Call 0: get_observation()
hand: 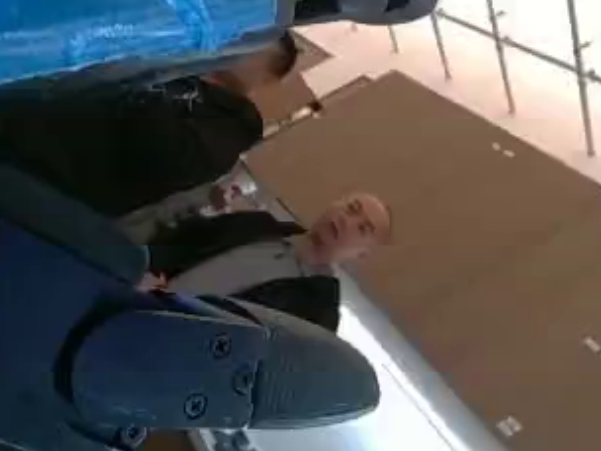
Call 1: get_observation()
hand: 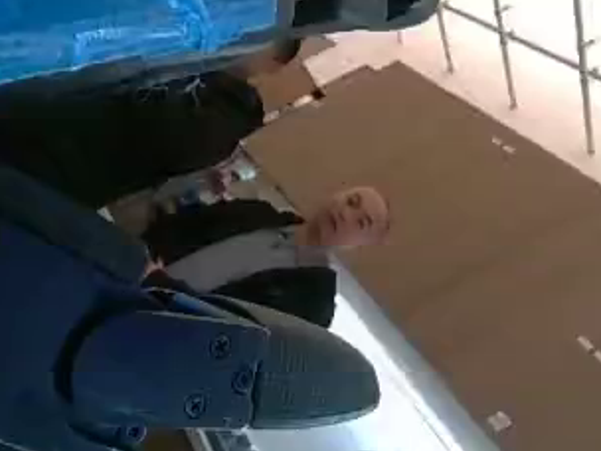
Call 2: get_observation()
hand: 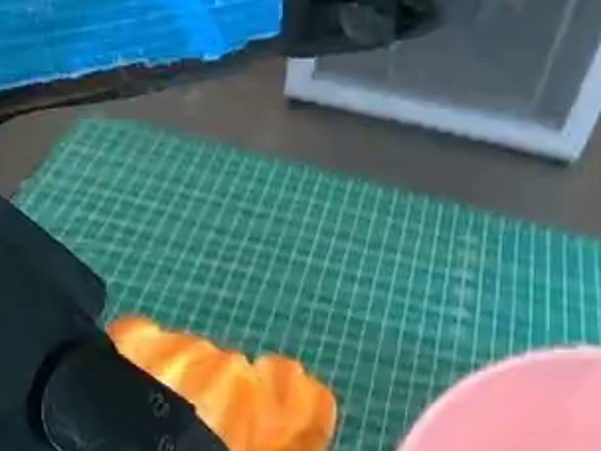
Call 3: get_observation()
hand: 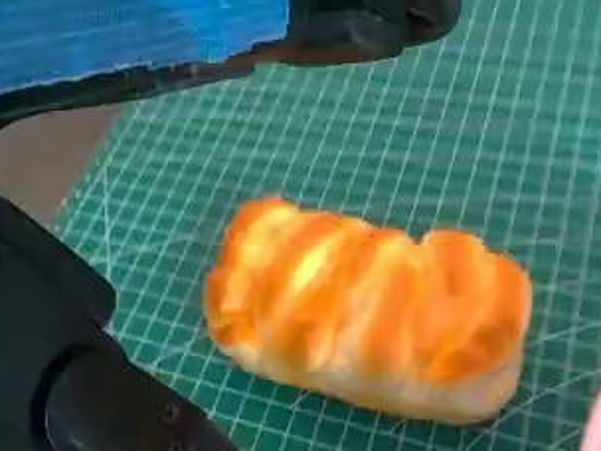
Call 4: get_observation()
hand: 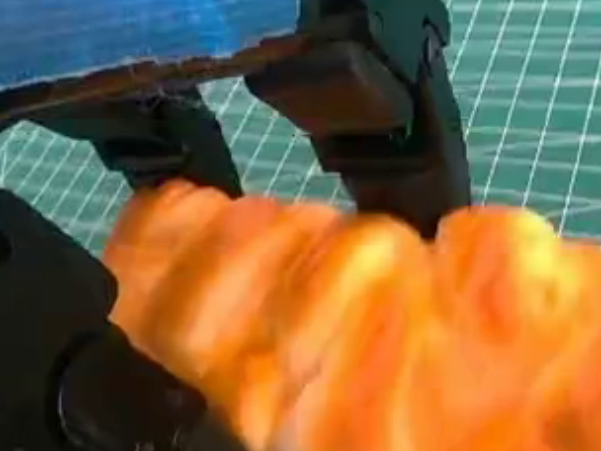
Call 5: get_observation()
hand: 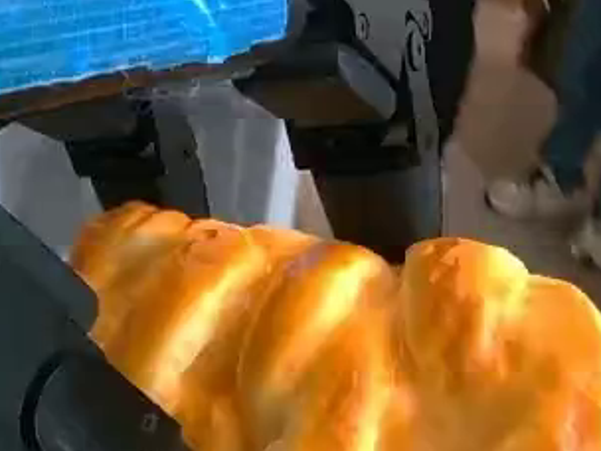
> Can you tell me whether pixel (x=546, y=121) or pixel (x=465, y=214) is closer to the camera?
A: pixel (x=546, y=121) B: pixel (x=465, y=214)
B
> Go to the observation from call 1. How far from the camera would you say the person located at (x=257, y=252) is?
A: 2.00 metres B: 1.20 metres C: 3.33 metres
A
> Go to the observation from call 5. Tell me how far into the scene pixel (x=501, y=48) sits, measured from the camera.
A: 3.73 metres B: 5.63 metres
A
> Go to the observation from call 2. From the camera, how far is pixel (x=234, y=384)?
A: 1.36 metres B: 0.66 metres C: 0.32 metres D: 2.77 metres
C
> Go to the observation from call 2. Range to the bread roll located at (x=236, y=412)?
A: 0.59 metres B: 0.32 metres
B
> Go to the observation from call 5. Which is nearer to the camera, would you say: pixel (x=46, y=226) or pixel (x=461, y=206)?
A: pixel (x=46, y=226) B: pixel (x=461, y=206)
A
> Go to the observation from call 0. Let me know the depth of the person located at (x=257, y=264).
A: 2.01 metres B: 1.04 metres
A
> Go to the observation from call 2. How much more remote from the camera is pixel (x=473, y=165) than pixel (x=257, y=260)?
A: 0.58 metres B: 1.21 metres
B
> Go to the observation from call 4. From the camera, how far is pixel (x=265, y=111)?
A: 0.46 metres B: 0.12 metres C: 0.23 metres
C
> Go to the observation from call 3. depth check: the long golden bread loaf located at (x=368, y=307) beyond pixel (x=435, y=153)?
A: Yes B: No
B
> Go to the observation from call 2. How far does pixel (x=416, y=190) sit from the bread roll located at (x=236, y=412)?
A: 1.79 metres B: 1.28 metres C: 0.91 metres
B
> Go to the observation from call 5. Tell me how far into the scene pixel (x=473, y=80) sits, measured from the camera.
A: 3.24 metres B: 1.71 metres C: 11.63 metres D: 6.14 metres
A
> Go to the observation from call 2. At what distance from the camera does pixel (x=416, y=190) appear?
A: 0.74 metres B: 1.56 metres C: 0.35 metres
B
